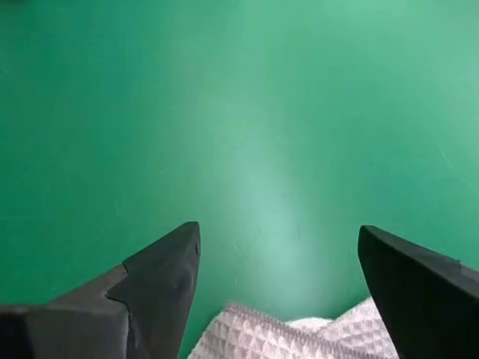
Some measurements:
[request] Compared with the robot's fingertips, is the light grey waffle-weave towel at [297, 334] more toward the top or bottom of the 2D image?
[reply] Bottom.
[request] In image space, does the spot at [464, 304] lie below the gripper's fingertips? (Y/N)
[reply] Y.
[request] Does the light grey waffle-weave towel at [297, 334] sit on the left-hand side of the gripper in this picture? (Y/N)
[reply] N.
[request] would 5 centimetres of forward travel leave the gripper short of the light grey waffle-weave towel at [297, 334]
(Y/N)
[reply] Y.
